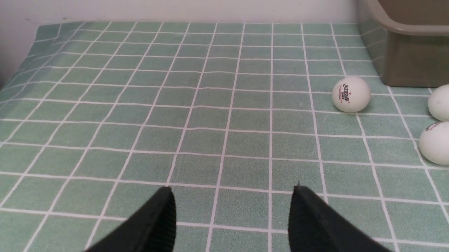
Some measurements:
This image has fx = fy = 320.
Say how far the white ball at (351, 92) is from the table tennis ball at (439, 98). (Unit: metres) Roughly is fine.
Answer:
0.09 m
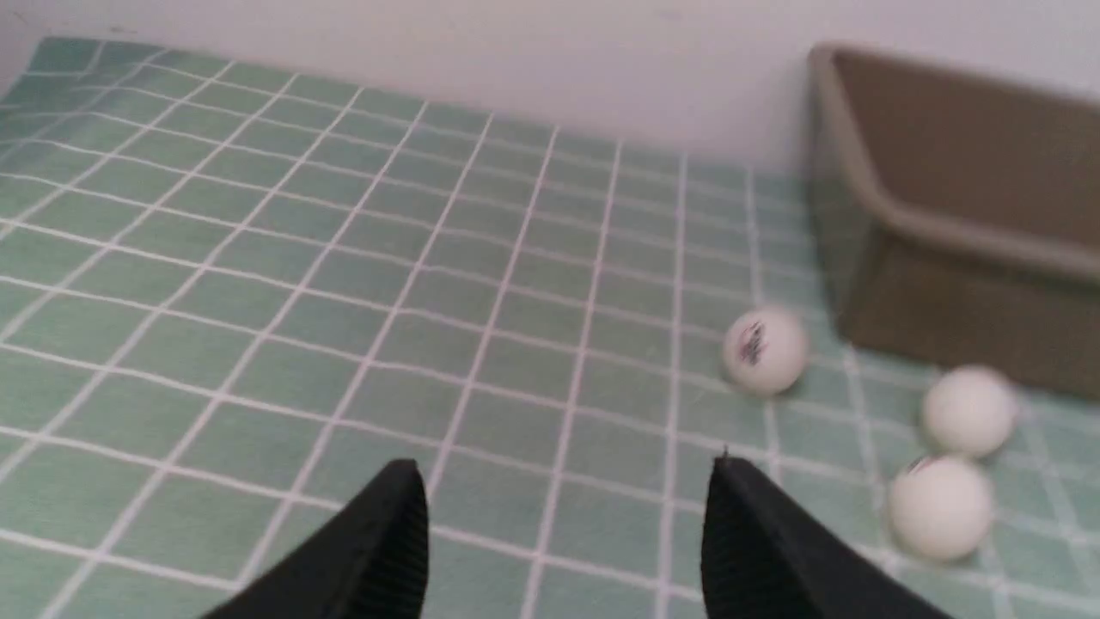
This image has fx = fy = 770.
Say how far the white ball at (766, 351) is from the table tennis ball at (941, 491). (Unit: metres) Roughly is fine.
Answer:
0.09 m
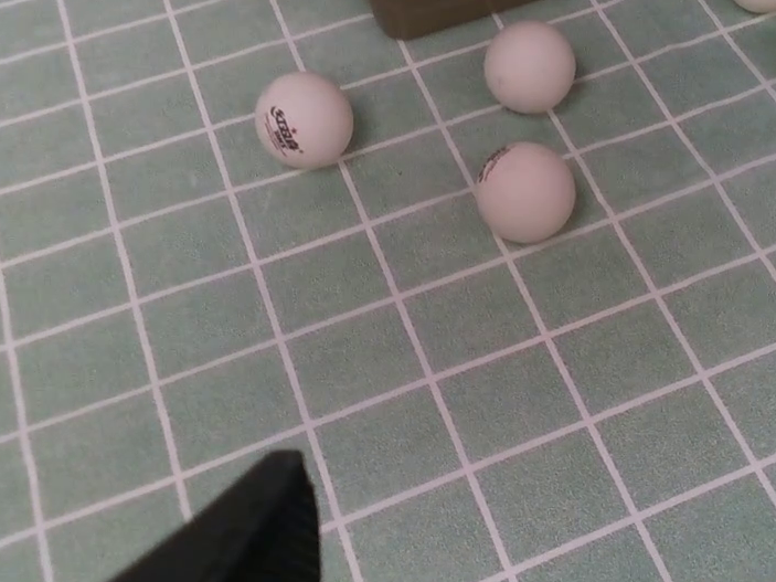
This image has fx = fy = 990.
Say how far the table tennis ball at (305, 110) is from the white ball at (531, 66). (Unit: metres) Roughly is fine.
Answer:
0.10 m
